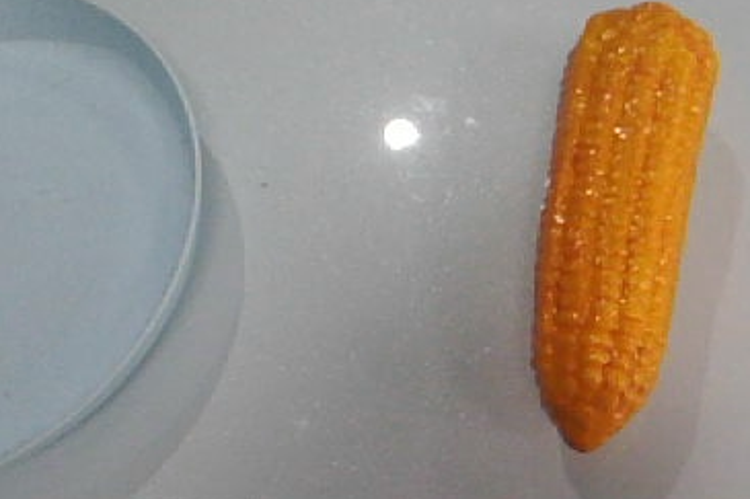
If we cropped this photo down to only its right half, would the corn at x=644, y=64 still be in it?
yes
The plate at x=19, y=181 would fall on which page of a book spread, right or left, if the image is printed as-is?
left
